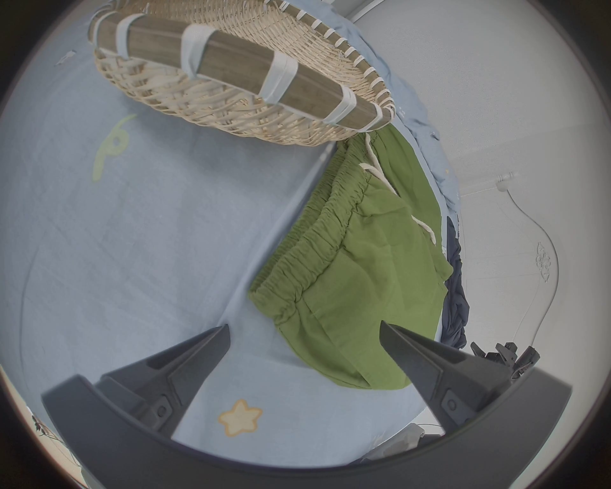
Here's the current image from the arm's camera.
quick q: the surface at (302, 263) under 20 centimetres from the cam?
Answer: Yes.
quick q: the surface at (339, 145) under 35 centimetres from the cam?
Answer: Yes.
quick q: the surface at (217, 385) under 20 centimetres from the cam?
Answer: Yes.
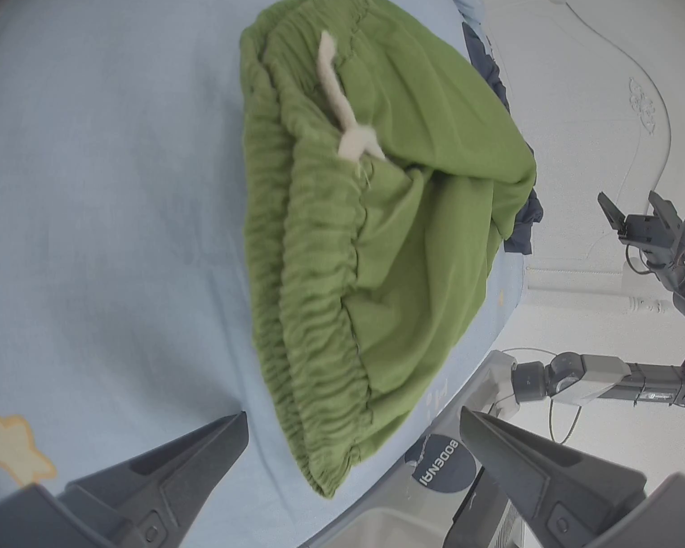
quick q: the surface at (498, 174) under 8 centimetres from the cam?
Answer: No.
quick q: the surface at (196, 138) under 4 centimetres from the cam?
Answer: No.
quick q: the surface at (240, 311) under 20 centimetres from the cam?
Answer: Yes.
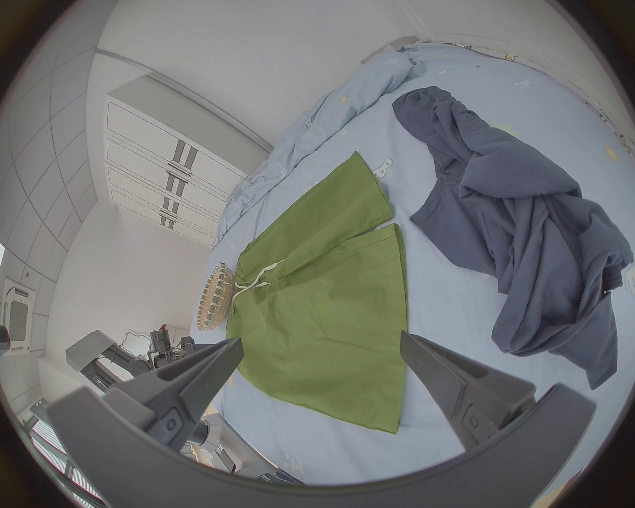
quick q: the surface at (177, 310) under 140 centimetres from the cam?
Answer: No.
quick q: the surface at (420, 251) under 40 centimetres from the cam?
Answer: Yes.
quick q: the surface at (384, 198) under 30 centimetres from the cam?
Answer: Yes.
